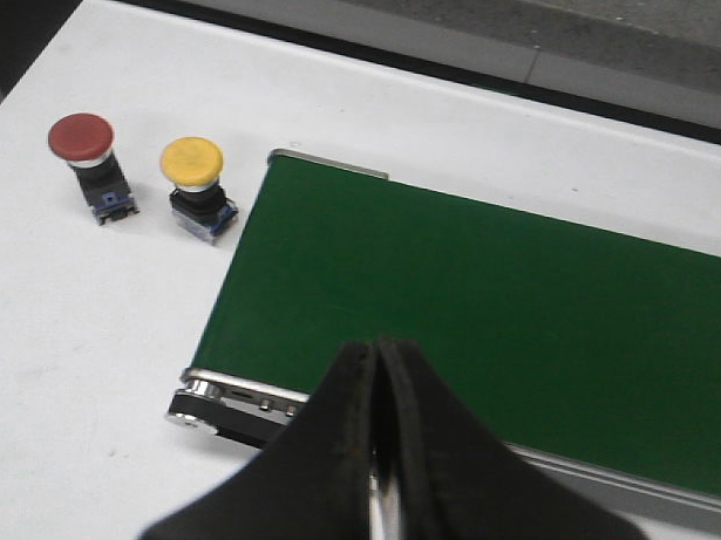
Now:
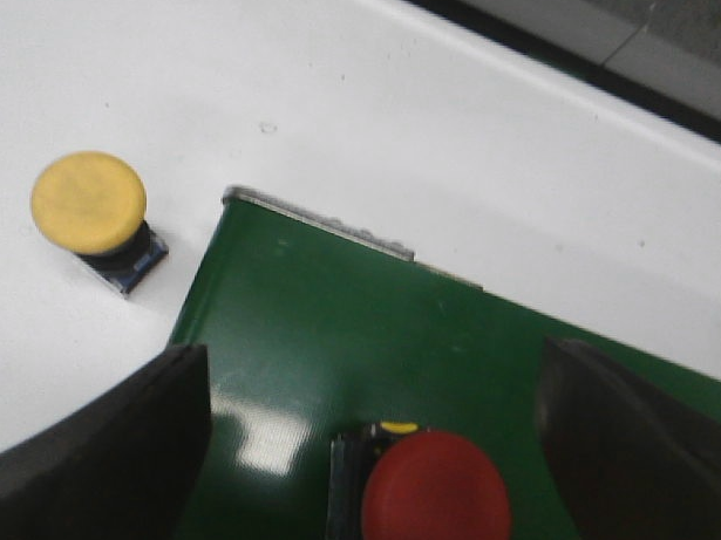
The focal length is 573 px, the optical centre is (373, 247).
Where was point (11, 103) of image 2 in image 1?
[136, 145]
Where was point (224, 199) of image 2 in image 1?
[269, 160]
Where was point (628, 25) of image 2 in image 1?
[527, 48]
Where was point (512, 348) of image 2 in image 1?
[455, 223]
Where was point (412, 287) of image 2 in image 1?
[386, 194]
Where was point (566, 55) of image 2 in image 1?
[498, 81]
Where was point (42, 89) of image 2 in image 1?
[154, 136]
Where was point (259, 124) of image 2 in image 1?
[289, 143]
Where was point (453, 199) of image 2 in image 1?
[425, 175]
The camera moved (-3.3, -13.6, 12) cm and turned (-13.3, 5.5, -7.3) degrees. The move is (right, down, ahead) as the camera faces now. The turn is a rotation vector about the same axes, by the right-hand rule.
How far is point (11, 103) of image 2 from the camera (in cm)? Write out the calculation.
In image 1: (136, 145)
Lens distortion: small
Corrected for the turn = (136, 145) rotated by (13.3, -5.5, 7.3) degrees = (72, -48)
Disparity in y = -48 − 103 = -151 px
Pixels from centre = -48 − 247 = -295 px
Depth = (focal length × move down − pixels from centre × move ahead) / disparity = (573 × (-13.6) − (-295) × 12) / (-151) = (-7792.8 − (-3540)) / (-151) = -4252.8 / (-151) = 28.2 cm
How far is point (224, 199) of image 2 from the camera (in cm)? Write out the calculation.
In image 1: (269, 160)
Lens distortion: small
Corrected for the turn = (269, 160) rotated by (13.3, -5.5, 7.3) degrees = (224, -5)
Disparity in y = -5 − 199 = -204 px
Pixels from centre = -5 − 247 = -252 px
Depth = (focal length × move down − pixels from centre × move ahead) / disparity = (573 × (-13.6) − (-252) × 12) / (-204) = (-7792.8 − (-3024)) / (-204) = -4768.8 / (-204) = 23.4 cm
